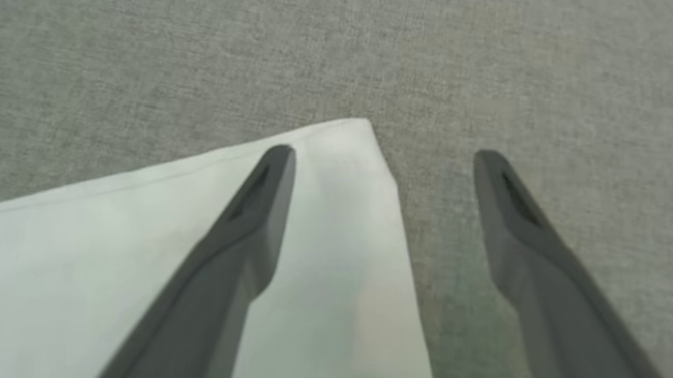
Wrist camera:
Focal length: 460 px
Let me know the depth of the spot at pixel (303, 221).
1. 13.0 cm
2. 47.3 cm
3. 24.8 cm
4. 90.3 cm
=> 1. 13.0 cm
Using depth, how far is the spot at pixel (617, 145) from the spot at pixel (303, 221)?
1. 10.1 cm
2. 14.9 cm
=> 1. 10.1 cm
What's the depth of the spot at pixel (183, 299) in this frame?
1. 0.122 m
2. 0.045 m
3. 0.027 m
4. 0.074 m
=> 4. 0.074 m
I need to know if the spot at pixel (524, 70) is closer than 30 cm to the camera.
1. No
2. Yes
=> 2. Yes
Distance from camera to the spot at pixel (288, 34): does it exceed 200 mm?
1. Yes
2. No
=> 2. No
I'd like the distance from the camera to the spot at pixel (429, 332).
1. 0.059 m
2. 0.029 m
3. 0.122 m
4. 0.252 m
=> 3. 0.122 m
